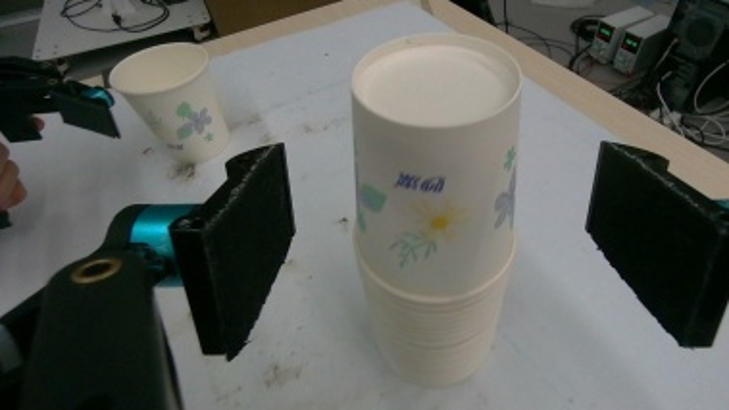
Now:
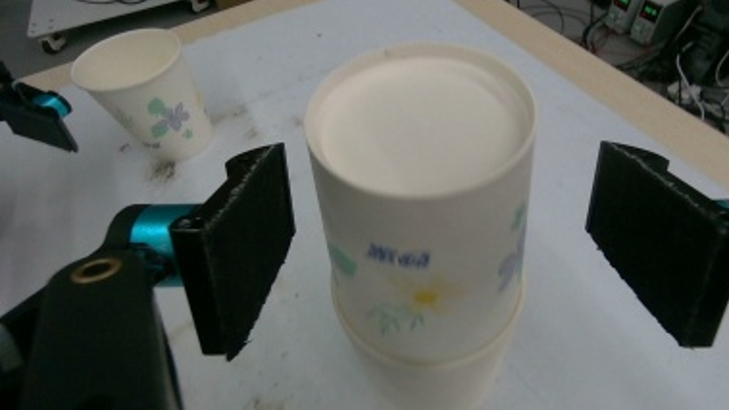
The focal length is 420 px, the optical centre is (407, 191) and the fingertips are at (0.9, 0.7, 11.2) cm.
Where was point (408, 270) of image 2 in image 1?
[427, 195]
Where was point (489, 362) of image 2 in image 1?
[487, 313]
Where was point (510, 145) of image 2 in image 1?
[503, 98]
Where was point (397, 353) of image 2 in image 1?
[413, 287]
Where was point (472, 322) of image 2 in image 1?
[474, 253]
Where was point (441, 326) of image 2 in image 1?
[450, 254]
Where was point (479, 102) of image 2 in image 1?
[479, 75]
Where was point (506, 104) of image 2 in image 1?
[500, 76]
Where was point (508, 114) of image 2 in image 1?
[501, 82]
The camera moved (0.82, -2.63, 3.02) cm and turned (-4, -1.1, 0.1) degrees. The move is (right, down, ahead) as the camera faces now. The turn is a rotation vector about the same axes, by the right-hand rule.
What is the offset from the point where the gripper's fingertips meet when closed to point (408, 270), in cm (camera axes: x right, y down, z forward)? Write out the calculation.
In image 1: (427, 195)
Lens distortion: small
With the camera's turn undone = (427, 195) rotated by (4, 1.1, -0.1) degrees = (435, 166)
Disparity in y = 166 - 270 = -104 px
Pixels from centre = 166 - 191 = -25 px
Depth = (focal length * move down - pixels from centre * move ahead) / disparity = (420 * (-2.63) - (-25) * 3.02) / (-104) = (-1104.6 - (-75.5)) / (-104) = -1029.1 / (-104) = 9.9 cm
Right of the camera = (x - centre x) * depth / focal length = (408 - 407) * 9.9 / 420 = 0.0 cm
Down from the camera = (y - centre y) * depth / focal length = (270 - 191) * 9.9 / 420 = 1.9 cm
Offset = (right, down, depth) - fingertips = (0.0, 1.9, 9.9) - (0.9, 0.7, 11.2) = (-0.9, 1.2, -1.3) cm
Between the fingers? yes
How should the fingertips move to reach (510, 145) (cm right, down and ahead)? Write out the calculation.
In image 1: (503, 98)
Lens distortion: small
With the camera's turn undone = (503, 98) rotated by (4, 1.1, -0.1) degrees = (513, 66)
Disparity in y = 66 - 145 = -79 px
Pixels from centre = 66 - 191 = -125 px
Depth = (focal length * move down - pixels from centre * move ahead) / disparity = (420 * (-2.63) - (-125) * 3.02) / (-79) = (-1104.6 - (-377.5)) / (-79) = -727.1 / (-79) = 9.2 cm
Right of the camera = (x - centre x) * depth / focal length = (510 - 407) * 9.2 / 420 = 2.3 cm
Down from the camera = (y - centre y) * depth / focal length = (145 - 191) * 9.2 / 420 = -1.0 cm
Offset = (right, down, depth) - fingertips = (2.3, -1.0, 9.2) - (0.9, 0.7, 11.2) = (1.4, -1.7, -2.0) cm
Between the fingers? no
